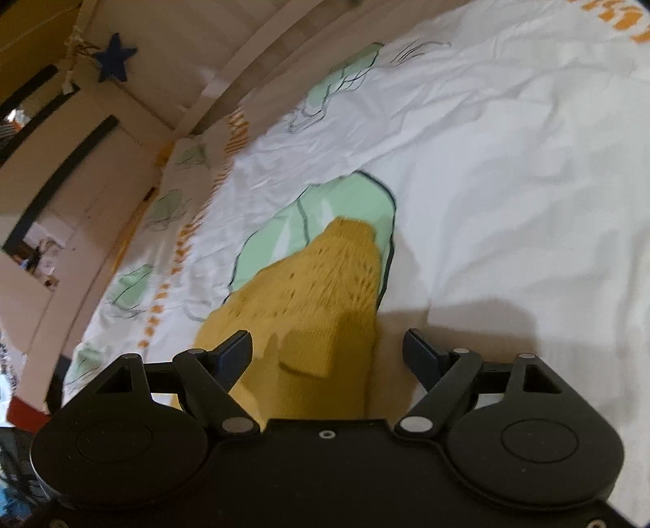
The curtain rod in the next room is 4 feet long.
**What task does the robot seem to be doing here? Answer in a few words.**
Picking up a knitted item

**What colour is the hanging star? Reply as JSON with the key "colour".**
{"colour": "blue"}

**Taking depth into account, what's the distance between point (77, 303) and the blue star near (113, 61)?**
The vector from point (77, 303) to the blue star near (113, 61) has a length of 36.5 inches.

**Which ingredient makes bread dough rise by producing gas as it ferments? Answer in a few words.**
Yeast

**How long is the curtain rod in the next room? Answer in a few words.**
4 feet

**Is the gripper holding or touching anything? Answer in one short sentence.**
The gripper is open and doesn't seem to be holding anything.

